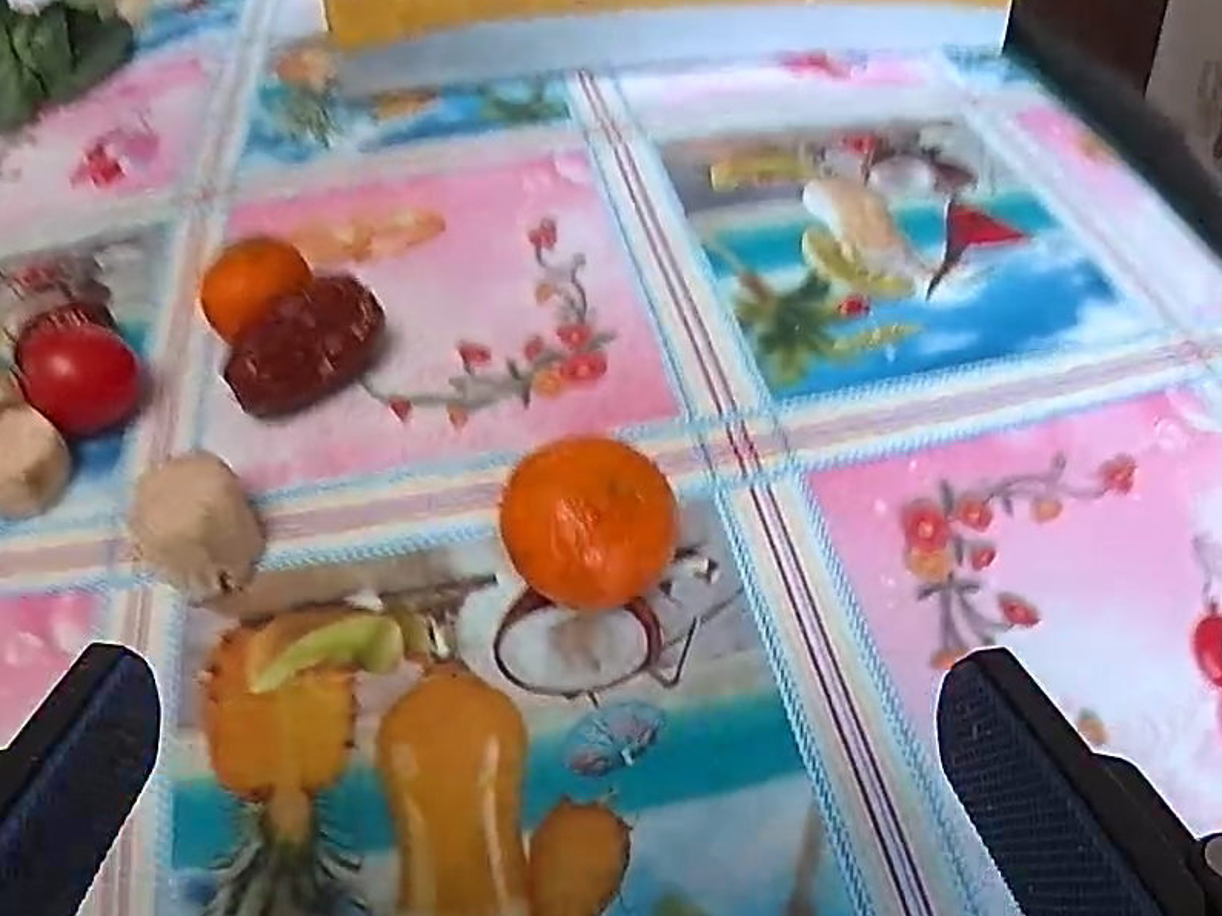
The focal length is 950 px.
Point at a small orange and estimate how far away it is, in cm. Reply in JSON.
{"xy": [257, 271], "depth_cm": 24.6}
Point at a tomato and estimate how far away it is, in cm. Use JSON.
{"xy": [79, 375], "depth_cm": 22.4}
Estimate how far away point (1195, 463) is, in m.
0.20
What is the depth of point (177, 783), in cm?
16.7
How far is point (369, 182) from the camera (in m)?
0.32
